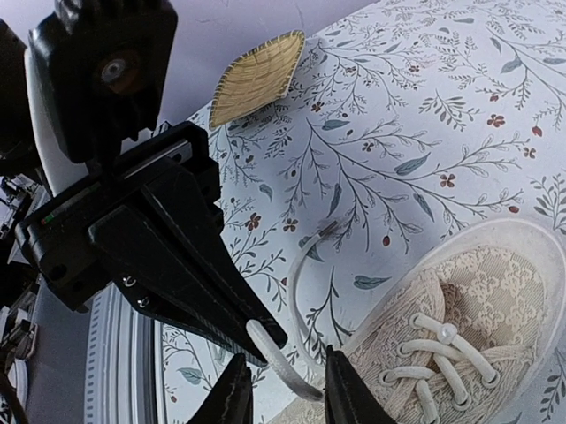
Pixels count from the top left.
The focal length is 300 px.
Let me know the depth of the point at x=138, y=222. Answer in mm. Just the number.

102

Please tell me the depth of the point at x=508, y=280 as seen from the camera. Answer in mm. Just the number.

116

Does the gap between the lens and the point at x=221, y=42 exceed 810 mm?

No.

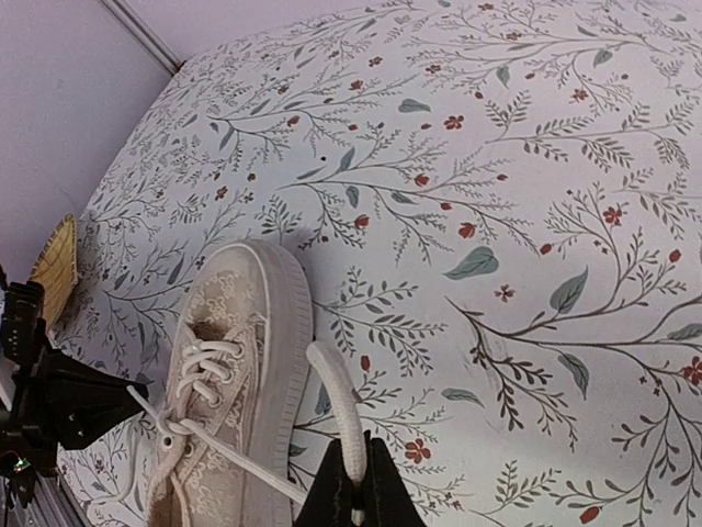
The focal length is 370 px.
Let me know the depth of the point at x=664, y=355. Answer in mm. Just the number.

147

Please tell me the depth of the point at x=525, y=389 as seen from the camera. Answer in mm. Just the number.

176

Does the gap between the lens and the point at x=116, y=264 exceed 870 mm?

No.

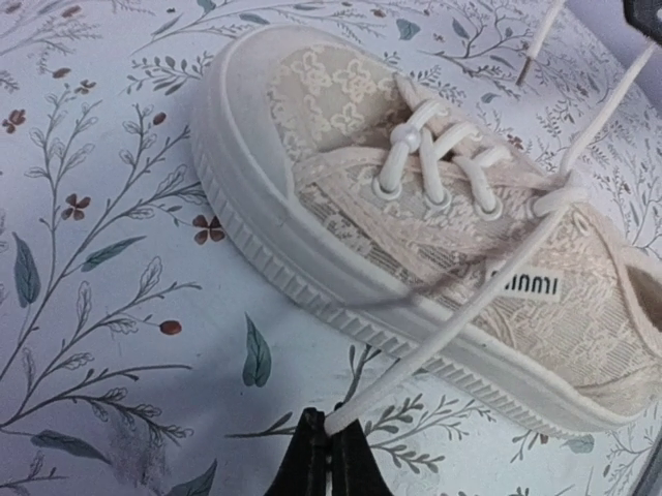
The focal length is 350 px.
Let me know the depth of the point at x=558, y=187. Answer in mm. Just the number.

94

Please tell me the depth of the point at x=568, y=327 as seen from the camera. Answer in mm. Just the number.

88

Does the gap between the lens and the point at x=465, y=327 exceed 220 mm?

No.

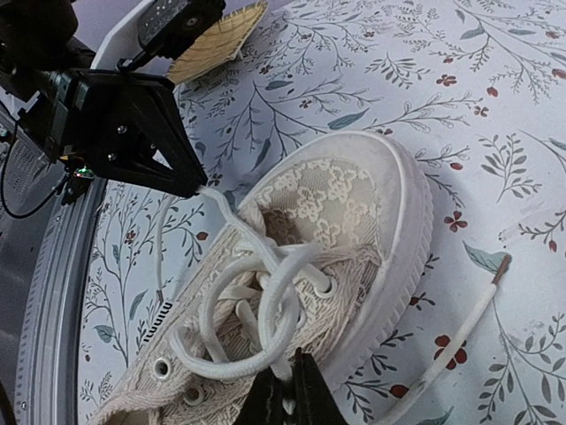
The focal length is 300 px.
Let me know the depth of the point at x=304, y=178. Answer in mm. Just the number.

143

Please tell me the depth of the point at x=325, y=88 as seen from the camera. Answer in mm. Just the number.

258

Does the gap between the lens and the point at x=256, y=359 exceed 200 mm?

No.

